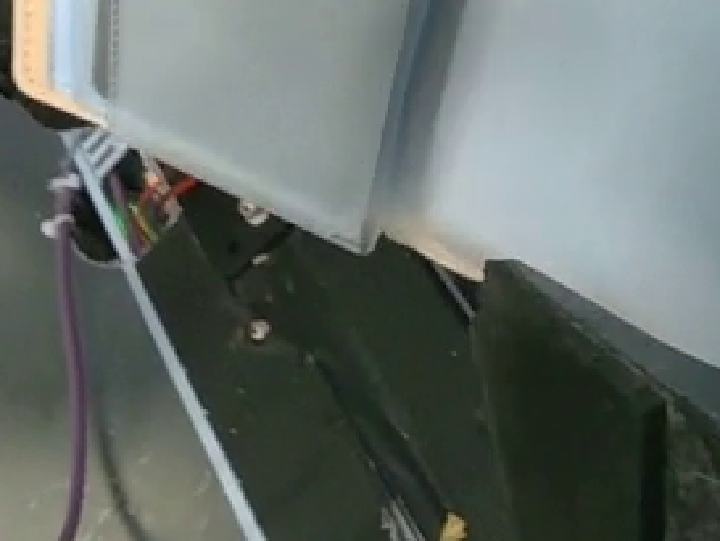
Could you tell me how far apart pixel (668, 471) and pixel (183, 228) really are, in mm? Somewhere around 459 millimetres.
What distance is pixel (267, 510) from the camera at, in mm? Somewhere near 478 millimetres.
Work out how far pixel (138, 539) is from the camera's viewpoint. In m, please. I'd estimate 0.514 metres.
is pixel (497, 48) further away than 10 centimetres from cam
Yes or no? yes
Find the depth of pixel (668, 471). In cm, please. Somewhere near 9.8 centimetres.
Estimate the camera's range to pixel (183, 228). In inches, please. Looks like 21.3 inches.
